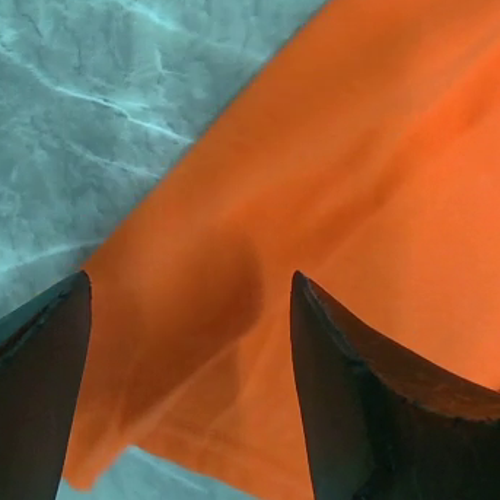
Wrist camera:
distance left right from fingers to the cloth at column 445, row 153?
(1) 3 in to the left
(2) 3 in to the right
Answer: (2)
